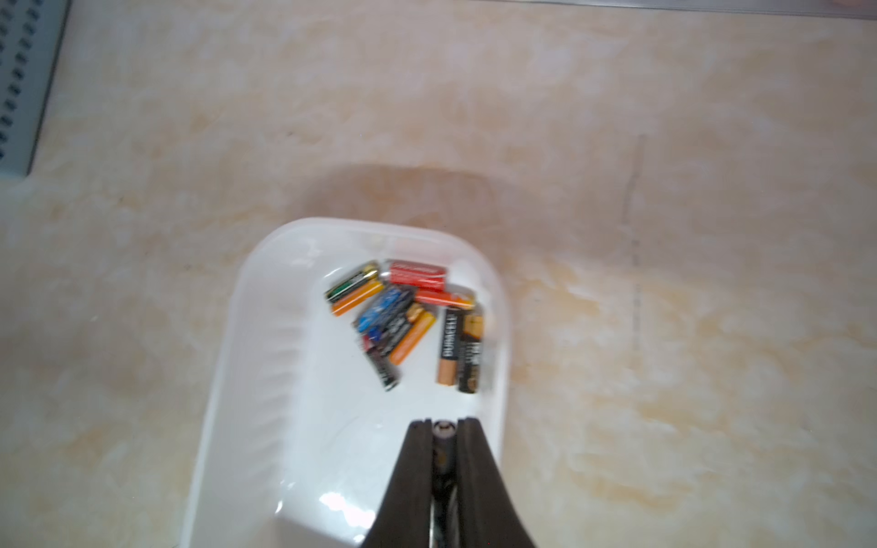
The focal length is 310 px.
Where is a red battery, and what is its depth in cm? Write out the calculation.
Position in the image: (418, 275)
Endpoints: (388, 270), (445, 279)
Size in the image = √((445 - 388)² + (279 - 270)²) = 58 px
Actual size ≈ 4.2 cm
Depth = focal length × actual size / size in the image = 310 × 4.2 / 58 = 22.4 cm
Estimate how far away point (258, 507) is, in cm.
21.8
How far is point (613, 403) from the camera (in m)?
0.206
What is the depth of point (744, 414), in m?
0.195
